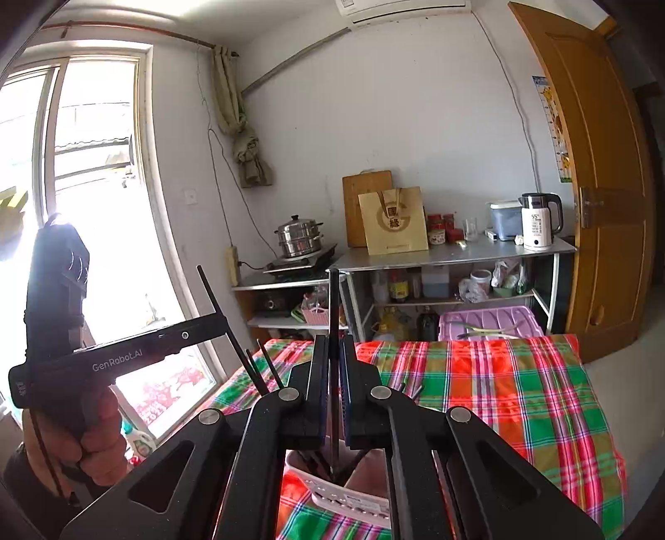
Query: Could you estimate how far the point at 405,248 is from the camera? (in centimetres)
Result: 124.7 cm
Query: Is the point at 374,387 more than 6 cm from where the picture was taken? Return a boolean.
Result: true
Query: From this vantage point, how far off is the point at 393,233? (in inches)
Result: 48.8 in
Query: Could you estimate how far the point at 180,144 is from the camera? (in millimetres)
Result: 1120 mm
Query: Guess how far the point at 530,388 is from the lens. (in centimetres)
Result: 31.1 cm
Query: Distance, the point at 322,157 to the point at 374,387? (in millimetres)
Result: 1640 mm
